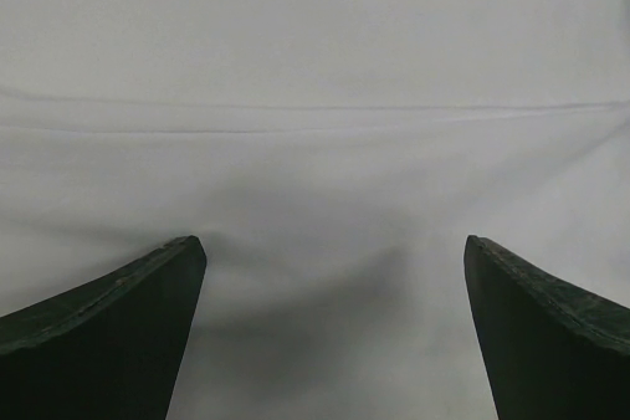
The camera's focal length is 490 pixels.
The white cloth seen at (332, 358) is located 0.045 metres from the end effector's fingertips.
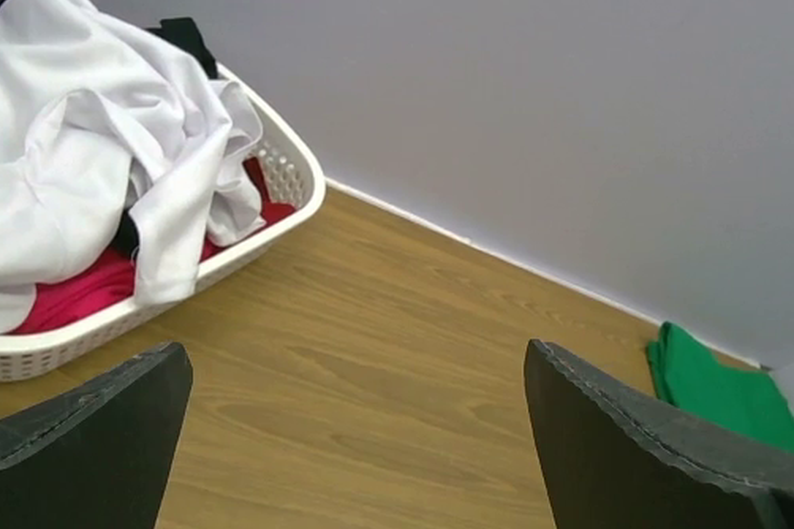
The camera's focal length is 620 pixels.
The white cloth seen at (76, 116) is located 0.339 metres from the end effector's fingertips.
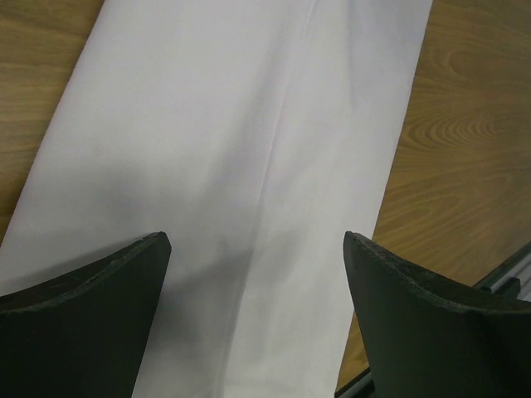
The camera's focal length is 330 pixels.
The white cloth seen at (233, 126) is located 0.063 metres from the end effector's fingertips.
